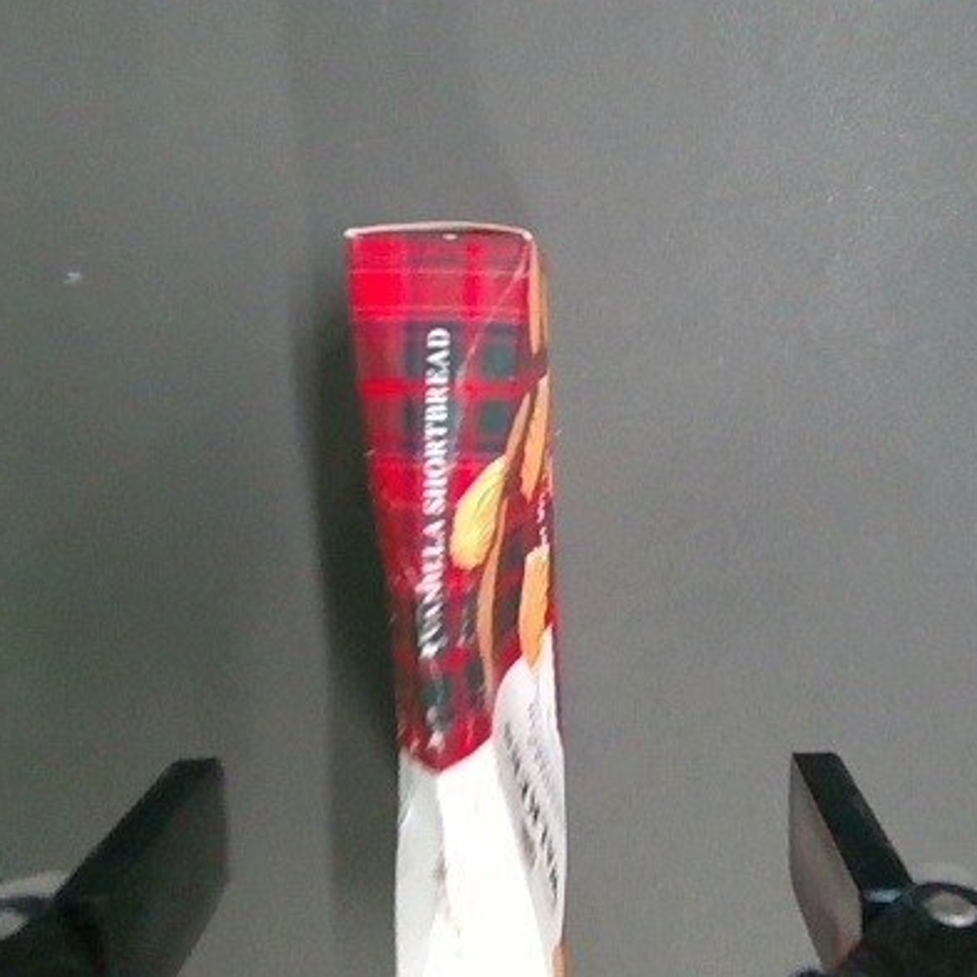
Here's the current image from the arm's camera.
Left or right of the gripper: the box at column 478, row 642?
The box at column 478, row 642? left.
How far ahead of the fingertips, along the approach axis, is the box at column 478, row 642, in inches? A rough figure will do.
I'd say 3 in.
